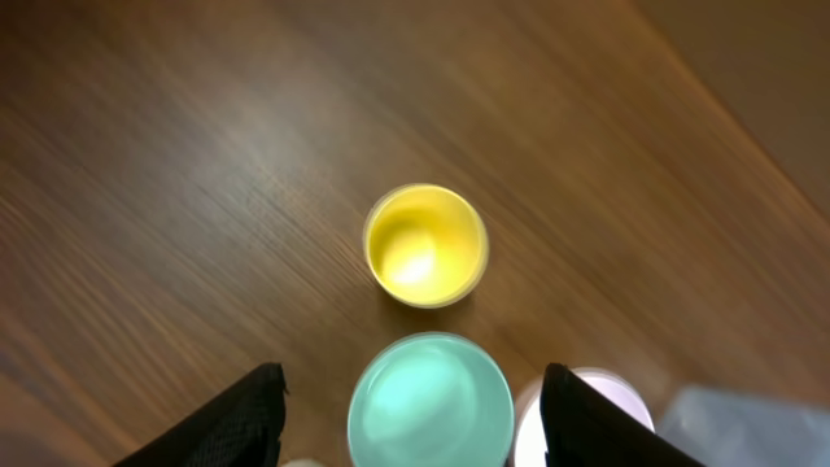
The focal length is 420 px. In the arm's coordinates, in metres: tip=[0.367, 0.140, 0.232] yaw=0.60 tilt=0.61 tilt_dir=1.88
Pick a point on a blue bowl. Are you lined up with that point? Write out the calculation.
Blue bowl: pixel (431, 410)
Where the gripper would land if it went straight down: (352, 313)
Gap right in the image ≈ 0.064 m
Gap up in the image ≈ -0.076 m
Image right, in the arm's axes = (cos(yaw), sin(yaw)) = (cos(0.60), sin(0.60)) = (0.825, 0.565)
Image up, in the arm's axes = (-sin(yaw), cos(yaw)) = (-0.565, 0.825)
Move = gap right × image right + gap up × image up = 0.064 × (0.825, 0.565) + (-0.076) × (-0.565, 0.825) = (0.096, -0.027) m
New position = tip + move = (0.367, 0.140) + (0.096, -0.027) = (0.463, 0.113) m
Distance to move = √(0.096² + (-0.027)²) = 0.100 m
Lined up (within 0.02 m)? 0.100 ≥ 0.02, so no
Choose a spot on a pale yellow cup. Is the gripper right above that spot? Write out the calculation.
Pale yellow cup: pixel (424, 234)
Where the gripper would land if it went straight down: (352, 313)
Gap right in the image ≈ 0.054 m
Gap up in the image ≈ 0.063 m
Image right, in the arm's axes = (cos(yaw), sin(yaw)) = (cos(0.60), sin(0.60)) = (0.825, 0.565)
Image up, in the arm's axes = (-sin(yaw), cos(yaw)) = (-0.565, 0.825)
Move = gap right × image right + gap up × image up = 0.054 × (0.825, 0.565) + 0.063 × (-0.565, 0.825) = (0.009, 0.082) m
New position = tip + move = (0.367, 0.140) + (0.009, 0.082) = (0.376, 0.222) m
Distance to move = √(0.009² + 0.082²) = 0.082 m
Lined up (within 0.02 m)? 0.082 ≥ 0.02, so no
